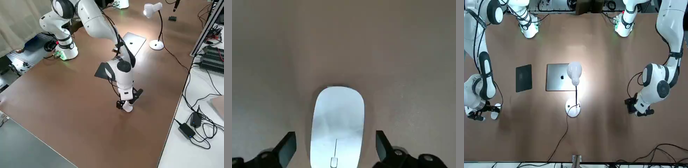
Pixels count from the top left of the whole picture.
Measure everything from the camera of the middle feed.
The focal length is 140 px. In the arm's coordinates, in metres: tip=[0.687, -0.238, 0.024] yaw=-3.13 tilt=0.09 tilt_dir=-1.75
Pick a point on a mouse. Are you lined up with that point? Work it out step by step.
Mouse: at (336, 126)
Where the gripper would land: (336, 131)
Error right in the picture ≈ -0.001 m
Error up in the picture ≈ 0.007 m
Picture right, in the arm's axes = (cos(yaw), sin(yaw)) = (cos(-3.13), sin(-3.13)) = (-1.000, -0.012)
Picture up, in the arm's axes = (-sin(yaw), cos(yaw)) = (0.012, -1.000)
Move = error right × picture right + error up × picture up = -0.001 × (-1.000, -0.012) + 0.007 × (0.012, -1.000) = (0.001, -0.007) m
Goal = tip + move = (0.687, -0.238) + (0.001, -0.007) = (0.688, -0.245) m
Length of the move = √(0.001² + (-0.007)²) = 0.007 m
Lined up (within 0.02 m)? 0.007 < 0.02, so yes
